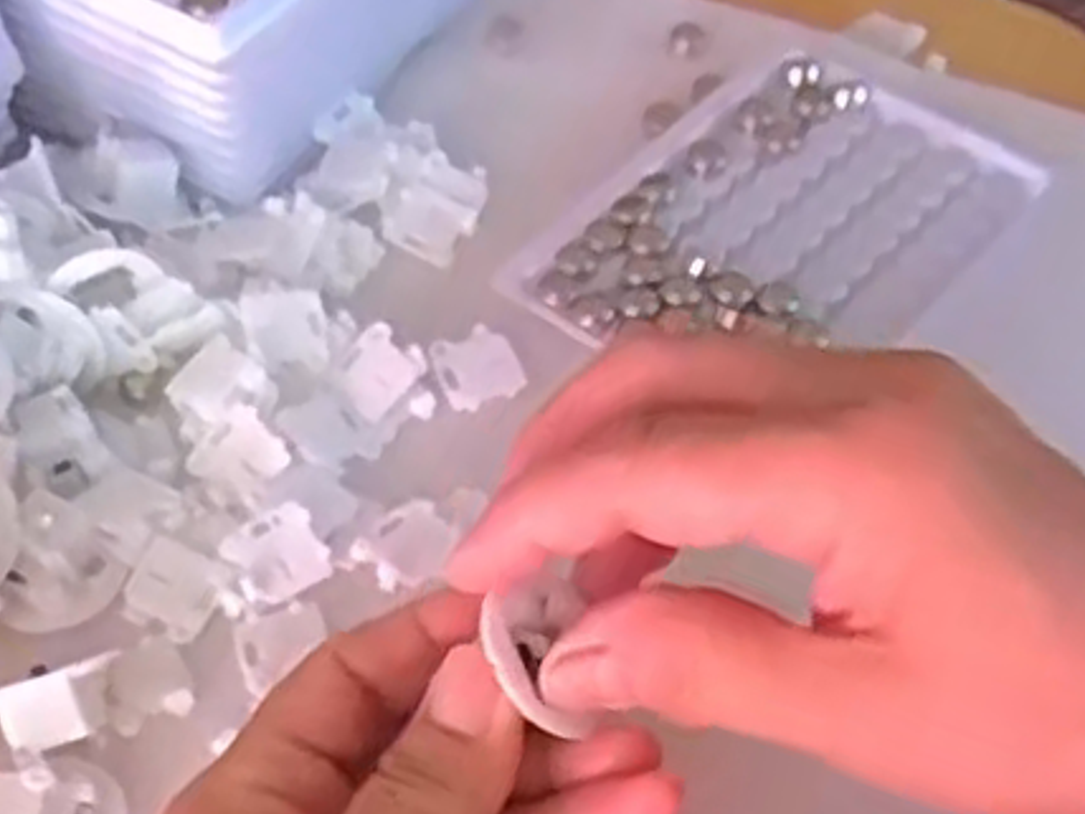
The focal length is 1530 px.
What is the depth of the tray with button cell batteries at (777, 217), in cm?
40.3
